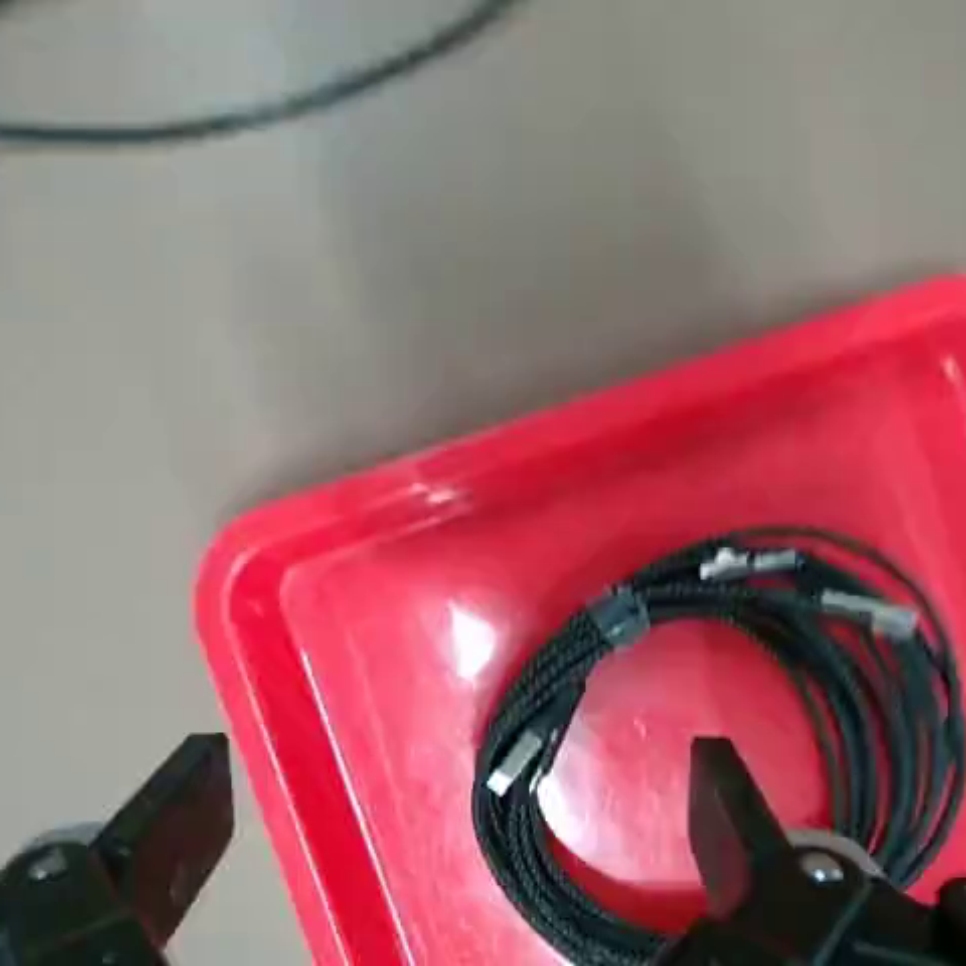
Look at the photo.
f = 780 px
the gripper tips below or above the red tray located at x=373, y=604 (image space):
Below
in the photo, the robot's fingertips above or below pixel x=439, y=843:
Above
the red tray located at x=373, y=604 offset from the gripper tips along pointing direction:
0.17 m
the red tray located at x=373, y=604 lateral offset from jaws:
Left 0.05 m
